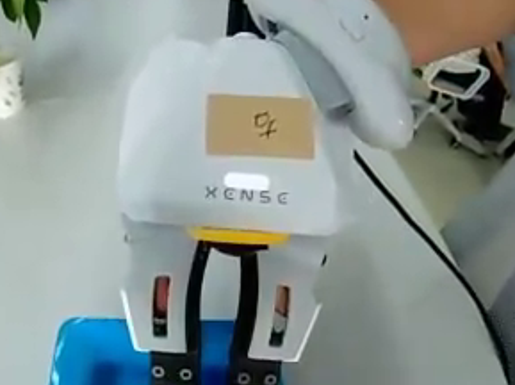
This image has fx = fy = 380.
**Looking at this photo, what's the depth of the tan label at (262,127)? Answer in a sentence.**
The camera is separated from the tan label at (262,127) by 8.4 centimetres.

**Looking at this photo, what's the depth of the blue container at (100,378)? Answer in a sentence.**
The camera is separated from the blue container at (100,378) by 22.0 centimetres.

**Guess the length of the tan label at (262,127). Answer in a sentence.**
The span of the tan label at (262,127) along its longest direction is 2.5 centimetres.

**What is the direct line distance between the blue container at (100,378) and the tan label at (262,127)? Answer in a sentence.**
distance from the blue container at (100,378) to the tan label at (262,127) is roughly 19.9 centimetres

